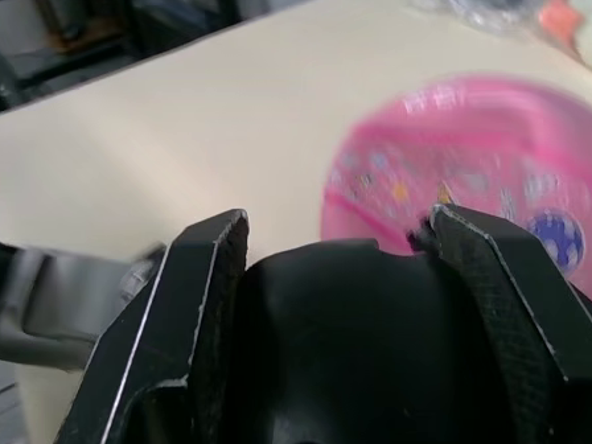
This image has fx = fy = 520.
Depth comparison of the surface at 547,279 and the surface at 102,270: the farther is the surface at 102,270.
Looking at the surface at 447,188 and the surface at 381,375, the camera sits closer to the surface at 381,375.
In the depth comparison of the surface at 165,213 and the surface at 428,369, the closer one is the surface at 428,369.
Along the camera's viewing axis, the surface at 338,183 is 0.297 m out.
